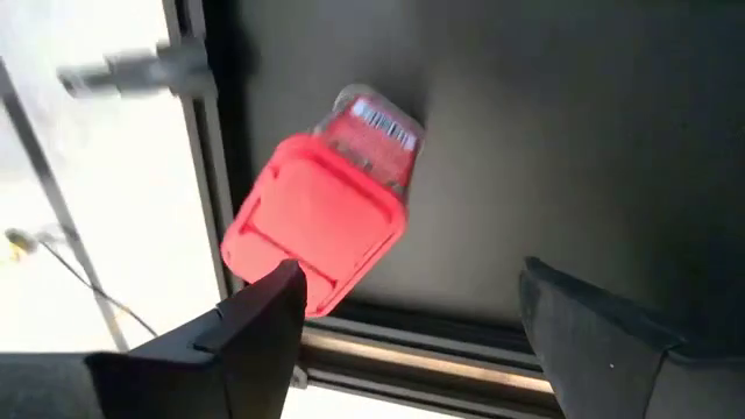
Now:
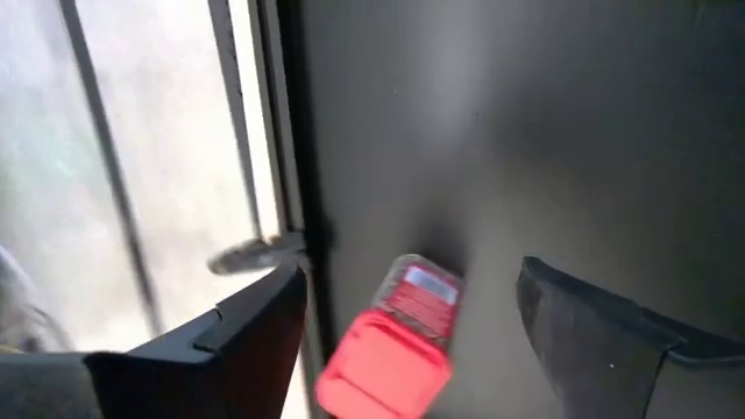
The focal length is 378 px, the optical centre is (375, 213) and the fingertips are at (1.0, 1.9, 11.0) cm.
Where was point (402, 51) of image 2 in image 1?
out of view
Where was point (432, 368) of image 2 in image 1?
[382, 217]
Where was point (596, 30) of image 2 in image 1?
out of view
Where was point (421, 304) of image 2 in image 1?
[373, 143]
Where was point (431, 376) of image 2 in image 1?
[380, 227]
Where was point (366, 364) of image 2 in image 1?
[287, 212]
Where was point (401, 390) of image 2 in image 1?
[337, 246]
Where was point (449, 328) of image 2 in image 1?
[407, 176]
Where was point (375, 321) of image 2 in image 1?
[304, 151]
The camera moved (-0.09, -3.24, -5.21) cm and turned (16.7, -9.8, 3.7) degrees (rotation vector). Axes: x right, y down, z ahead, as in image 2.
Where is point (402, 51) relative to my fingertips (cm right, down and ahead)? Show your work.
Match in image 1: out of view, so can't triangulate
Depth by eye ≈ 21.4 cm
Right of the camera = (x - centre x) · depth / focal length = (402 - 375) · 21.4 / 378 = 1.5 cm
Down from the camera = (y - centre y) · depth / focal length = (51 - 213) · 21.4 / 378 = -9.2 cm
From the fingertips = (right, down, depth) - fingertips = (1.5, -9.2, 21.4) - (1.0, 1.9, 11.0) = (0.5, -11.1, 10.4) cm
Between the fingers? no
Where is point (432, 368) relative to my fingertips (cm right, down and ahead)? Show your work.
Match in image 1: (382, 217)
Lens distortion: small
Corrected for the turn = (382, 217) rotated by (-16.7, 9.8, -3.7) degrees = (454, 329)
Parallax in y = 329 - 368 = -39 px
Pixels from centre = 329 - 213 = 116 px
Depth = (focal length · move down - pixels from centre · move ahead) / parallax = (378 · (-3.24) - 116 · (-5.21)) / (-39) = (-1224.72 - (-604.36)) / (-39) = -620.36 / (-39) = 15.9 cm
Right of the camera = (x - centre x) · depth / focal length = (432 - 375) · 15.9 / 378 = 2.4 cm
Down from the camera = (y - centre y) · depth / focal length = (368 - 213) · 15.9 / 378 = 6.5 cm
From the fingertips = (right, down, depth) - fingertips = (2.4, 6.5, 15.9) - (1.0, 1.9, 11.0) = (1.4, 4.6, 4.9) cm
Between the fingers? no
